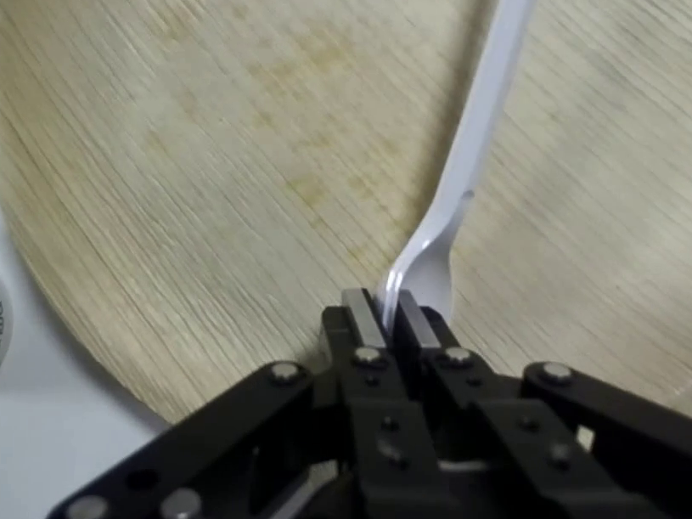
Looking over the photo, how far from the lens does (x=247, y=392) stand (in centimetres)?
11.3

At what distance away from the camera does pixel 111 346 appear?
0.621 ft

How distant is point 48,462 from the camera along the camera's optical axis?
0.205 m

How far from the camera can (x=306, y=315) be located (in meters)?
0.196

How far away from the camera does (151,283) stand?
0.636ft

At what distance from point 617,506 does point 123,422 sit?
163mm

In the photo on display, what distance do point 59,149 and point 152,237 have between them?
0.131 ft

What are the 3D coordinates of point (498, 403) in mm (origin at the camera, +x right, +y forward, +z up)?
(26, 112, -25)

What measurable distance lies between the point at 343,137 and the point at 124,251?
0.079 meters

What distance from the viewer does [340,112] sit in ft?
0.642

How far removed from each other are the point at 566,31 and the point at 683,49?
0.032 meters

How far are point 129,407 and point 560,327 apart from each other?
140mm

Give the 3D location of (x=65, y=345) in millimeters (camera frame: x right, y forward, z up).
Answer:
(-97, 205, -30)

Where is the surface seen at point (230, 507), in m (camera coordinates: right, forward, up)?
(-0.019, 0.099, -0.040)

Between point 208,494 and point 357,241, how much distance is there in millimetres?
114

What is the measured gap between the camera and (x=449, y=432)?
0.121 metres

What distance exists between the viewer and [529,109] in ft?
0.630

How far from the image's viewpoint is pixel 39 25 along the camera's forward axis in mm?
183
